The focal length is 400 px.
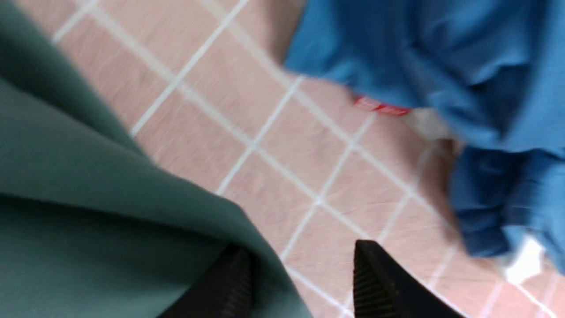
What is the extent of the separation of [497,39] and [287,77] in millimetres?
104

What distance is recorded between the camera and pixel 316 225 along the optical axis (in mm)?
213

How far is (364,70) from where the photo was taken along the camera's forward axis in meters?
0.207

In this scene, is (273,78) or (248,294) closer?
(248,294)

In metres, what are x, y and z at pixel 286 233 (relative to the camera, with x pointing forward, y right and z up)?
(0.205, -0.002, -0.034)

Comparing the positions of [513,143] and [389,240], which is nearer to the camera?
[513,143]

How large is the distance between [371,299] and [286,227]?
0.108 meters

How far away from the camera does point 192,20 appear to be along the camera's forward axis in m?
0.208

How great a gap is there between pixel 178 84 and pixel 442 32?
0.408 feet

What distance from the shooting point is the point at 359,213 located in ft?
0.734

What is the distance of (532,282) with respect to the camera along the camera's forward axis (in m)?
0.270

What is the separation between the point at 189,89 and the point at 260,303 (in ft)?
0.397

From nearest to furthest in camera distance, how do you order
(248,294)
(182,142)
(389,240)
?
(248,294) → (182,142) → (389,240)

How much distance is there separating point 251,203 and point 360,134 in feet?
0.254

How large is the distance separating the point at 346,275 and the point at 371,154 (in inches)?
2.74

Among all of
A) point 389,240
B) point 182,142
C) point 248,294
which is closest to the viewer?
point 248,294

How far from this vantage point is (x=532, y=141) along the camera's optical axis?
19.2 cm

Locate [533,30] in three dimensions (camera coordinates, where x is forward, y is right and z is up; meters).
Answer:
(0.158, 0.096, 0.054)

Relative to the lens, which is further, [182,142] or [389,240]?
[389,240]

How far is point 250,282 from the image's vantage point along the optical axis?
4.40 inches

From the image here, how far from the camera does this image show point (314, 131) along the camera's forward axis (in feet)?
0.722

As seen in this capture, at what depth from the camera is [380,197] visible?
0.231 metres

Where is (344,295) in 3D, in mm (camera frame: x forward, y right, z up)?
(213, 28, -69)
